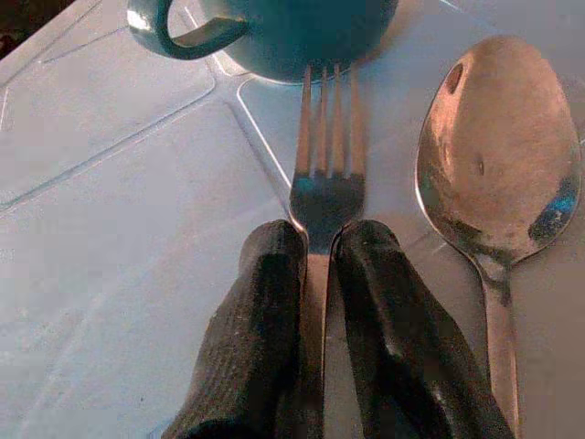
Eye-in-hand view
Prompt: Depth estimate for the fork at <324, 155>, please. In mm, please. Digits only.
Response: 118

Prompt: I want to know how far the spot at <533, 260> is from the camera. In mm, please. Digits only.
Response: 92

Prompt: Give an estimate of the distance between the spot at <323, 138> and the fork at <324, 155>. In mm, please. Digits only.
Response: 9

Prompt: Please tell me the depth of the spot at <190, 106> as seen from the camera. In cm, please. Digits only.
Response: 14.8

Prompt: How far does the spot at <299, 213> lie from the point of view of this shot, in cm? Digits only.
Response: 11.7

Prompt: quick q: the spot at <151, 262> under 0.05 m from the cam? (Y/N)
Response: N

